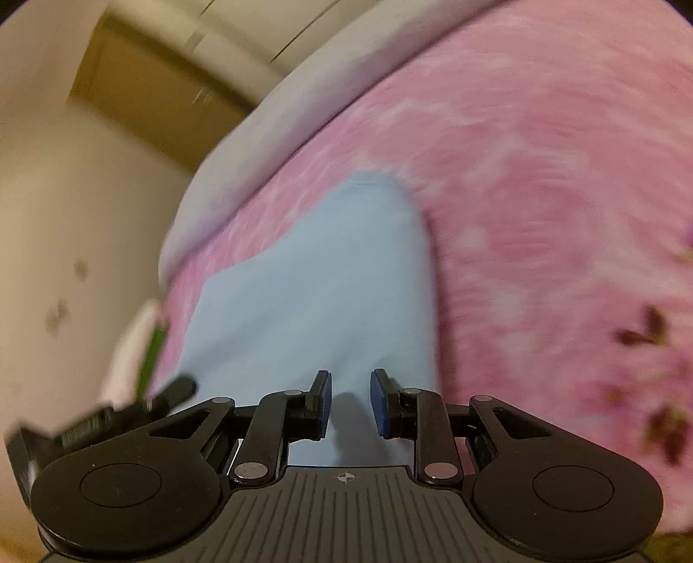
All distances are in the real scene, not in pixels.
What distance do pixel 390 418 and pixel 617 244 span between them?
6.27 inches

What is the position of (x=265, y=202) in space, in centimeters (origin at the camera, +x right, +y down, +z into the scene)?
(-16.5, -21.9, 65.9)

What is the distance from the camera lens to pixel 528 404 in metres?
0.14

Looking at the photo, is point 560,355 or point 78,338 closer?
point 560,355

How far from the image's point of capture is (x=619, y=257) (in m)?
0.13

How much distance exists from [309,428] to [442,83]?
487 mm

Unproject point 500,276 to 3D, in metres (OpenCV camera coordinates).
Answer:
(0.099, -0.018, 0.185)

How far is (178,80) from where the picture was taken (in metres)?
1.50

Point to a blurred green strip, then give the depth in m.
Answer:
[149,364], 0.723 m

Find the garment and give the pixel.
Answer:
(302, 295)

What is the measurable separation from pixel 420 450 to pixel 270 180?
0.75 metres

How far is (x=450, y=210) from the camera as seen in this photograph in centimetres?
24.9

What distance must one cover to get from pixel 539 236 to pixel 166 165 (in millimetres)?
2521

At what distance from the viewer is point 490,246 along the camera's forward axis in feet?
0.66

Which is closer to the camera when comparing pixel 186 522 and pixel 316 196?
pixel 186 522

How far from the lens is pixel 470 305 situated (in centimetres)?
19.3

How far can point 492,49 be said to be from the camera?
0.32m

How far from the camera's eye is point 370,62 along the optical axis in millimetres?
512

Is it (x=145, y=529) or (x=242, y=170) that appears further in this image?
(x=242, y=170)
